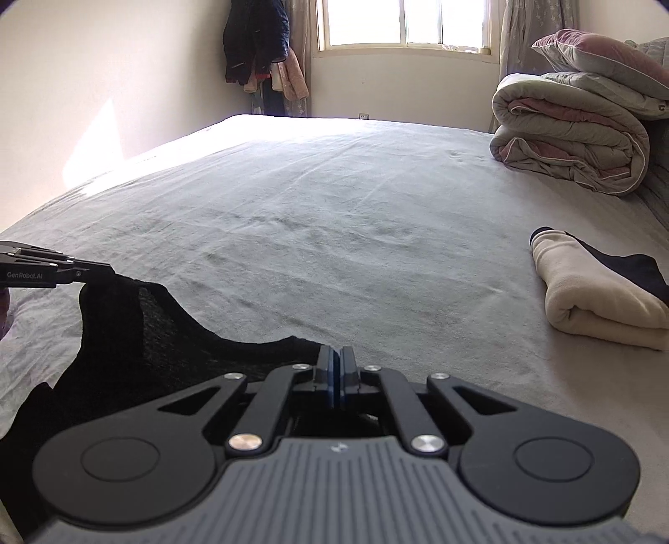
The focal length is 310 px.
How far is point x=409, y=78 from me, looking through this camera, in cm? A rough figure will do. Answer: Point x=409, y=78 sits about 195 cm away.
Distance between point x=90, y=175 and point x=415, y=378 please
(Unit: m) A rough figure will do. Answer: Around 1.96 m.
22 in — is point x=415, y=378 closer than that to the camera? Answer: Yes.
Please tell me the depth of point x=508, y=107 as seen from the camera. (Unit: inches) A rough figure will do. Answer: Looks like 25 in.
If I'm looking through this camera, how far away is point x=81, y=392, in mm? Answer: The camera is 177 mm from point x=81, y=392.
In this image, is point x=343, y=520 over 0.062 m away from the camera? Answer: No.
